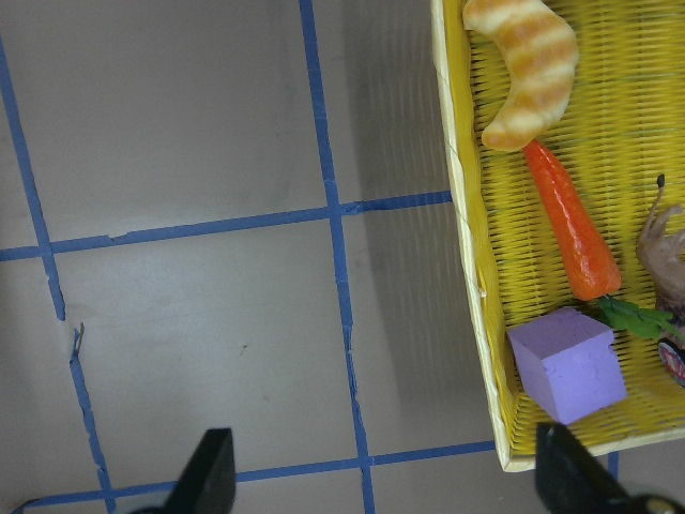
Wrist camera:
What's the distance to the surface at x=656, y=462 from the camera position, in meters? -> about 0.474 meters
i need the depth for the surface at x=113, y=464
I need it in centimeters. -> about 45.9 centimeters
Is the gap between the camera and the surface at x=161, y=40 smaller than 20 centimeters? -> no
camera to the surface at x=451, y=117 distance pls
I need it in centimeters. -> about 33.5 centimeters
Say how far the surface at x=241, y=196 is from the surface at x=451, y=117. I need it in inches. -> about 7.0 inches
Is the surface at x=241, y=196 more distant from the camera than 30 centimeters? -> yes
